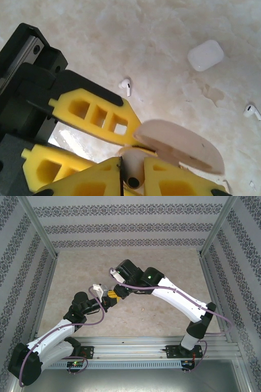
Query: Assess if the table at (122, 12) is at a larger distance from the camera than the pebble-shaped white charging case at (206, 55). Yes or no?
Result: yes
Query: From where this photo was taken, how far away is pixel (17, 143) (cm)? Round it.
Result: approximately 11 cm
Query: I'd like to know the distance between the table at (122, 12) and the pebble-shaped white charging case at (206, 55). In cm, please. Round it.
Result: approximately 19 cm
Query: In terms of depth, which comes first from the camera: pixel (183, 108) or pixel (109, 92)?
Result: pixel (109, 92)
Query: What's the depth of pixel (89, 52) in this frame (cm)? Round it.
Result: approximately 41 cm
Query: At what distance from the camera does pixel (201, 160) appear (cm)? Round it.
Result: approximately 11 cm
